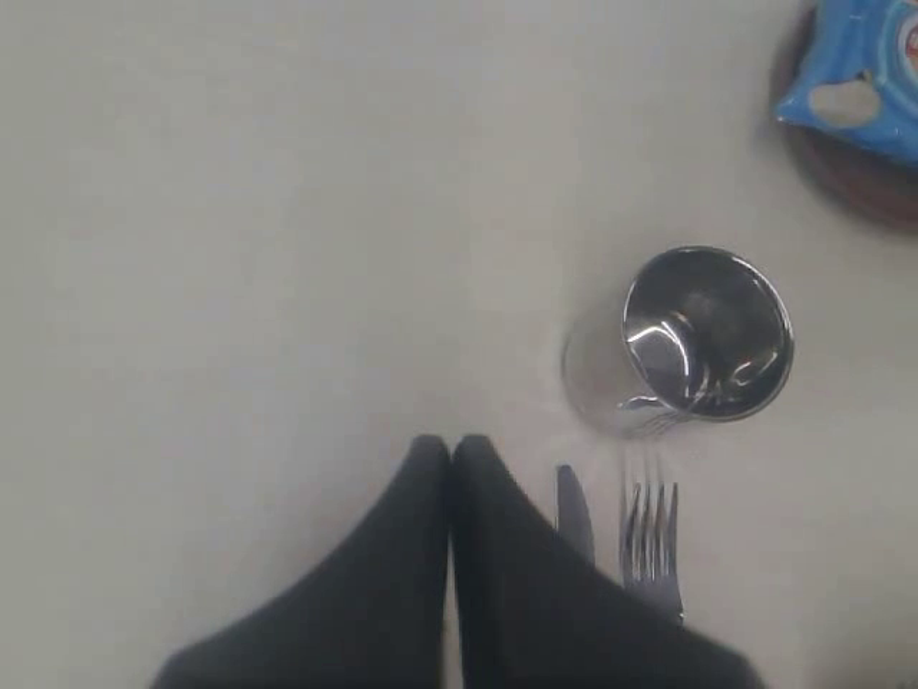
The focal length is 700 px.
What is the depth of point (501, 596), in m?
0.07
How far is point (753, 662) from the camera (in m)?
0.31
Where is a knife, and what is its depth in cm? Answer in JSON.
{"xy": [575, 527], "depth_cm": 31.7}
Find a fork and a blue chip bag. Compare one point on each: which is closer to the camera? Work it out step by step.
Fork: pixel (649, 534), depth ~ 32.0 cm
Blue chip bag: pixel (855, 86), depth ~ 36.2 cm
Depths: 32.0 < 36.2
Answer: fork
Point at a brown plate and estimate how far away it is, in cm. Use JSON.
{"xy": [878, 187], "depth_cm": 38.2}
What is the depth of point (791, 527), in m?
0.33
